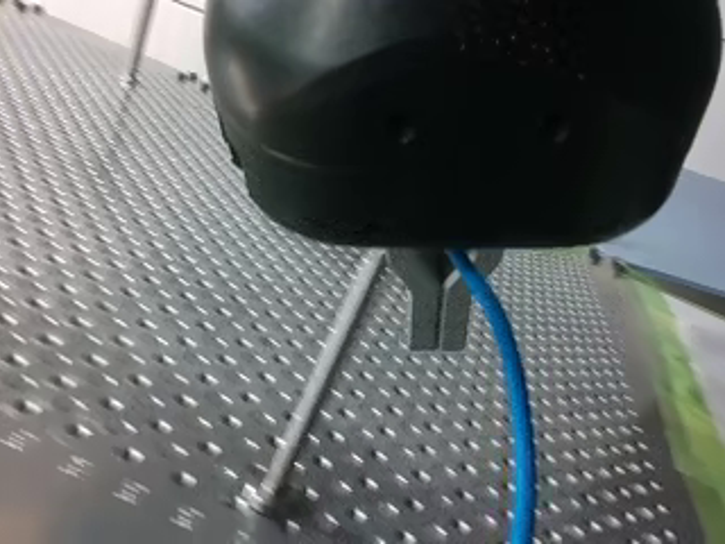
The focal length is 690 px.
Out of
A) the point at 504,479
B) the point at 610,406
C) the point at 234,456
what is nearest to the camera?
the point at 234,456

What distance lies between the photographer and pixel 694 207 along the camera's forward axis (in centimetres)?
107.1

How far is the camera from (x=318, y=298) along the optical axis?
408mm

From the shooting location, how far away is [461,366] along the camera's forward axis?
1.296ft

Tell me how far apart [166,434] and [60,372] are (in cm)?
4.8

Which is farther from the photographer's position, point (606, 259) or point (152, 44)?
point (152, 44)

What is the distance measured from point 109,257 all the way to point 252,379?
0.371 feet

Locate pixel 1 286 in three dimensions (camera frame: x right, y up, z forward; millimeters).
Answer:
(-154, -6, 301)

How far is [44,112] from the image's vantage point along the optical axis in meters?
0.530

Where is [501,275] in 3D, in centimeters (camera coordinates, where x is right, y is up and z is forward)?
(12.1, -0.3, 59.1)

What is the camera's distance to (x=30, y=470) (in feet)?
0.706

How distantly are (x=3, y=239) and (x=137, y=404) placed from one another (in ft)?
0.438

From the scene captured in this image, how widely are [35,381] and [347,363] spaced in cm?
14.6

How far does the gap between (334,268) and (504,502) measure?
214 millimetres

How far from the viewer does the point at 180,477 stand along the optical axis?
23.5 cm

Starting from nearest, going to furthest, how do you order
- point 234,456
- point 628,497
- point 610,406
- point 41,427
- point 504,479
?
point 41,427 < point 234,456 < point 504,479 < point 628,497 < point 610,406

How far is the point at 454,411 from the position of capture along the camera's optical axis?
1.129ft

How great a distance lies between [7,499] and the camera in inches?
7.96

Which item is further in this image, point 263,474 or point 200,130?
point 200,130

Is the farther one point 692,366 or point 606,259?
point 606,259

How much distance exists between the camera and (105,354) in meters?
0.283

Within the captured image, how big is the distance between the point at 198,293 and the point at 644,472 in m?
0.253

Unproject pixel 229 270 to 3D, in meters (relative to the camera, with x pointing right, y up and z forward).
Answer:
(-0.076, 0.001, 0.398)
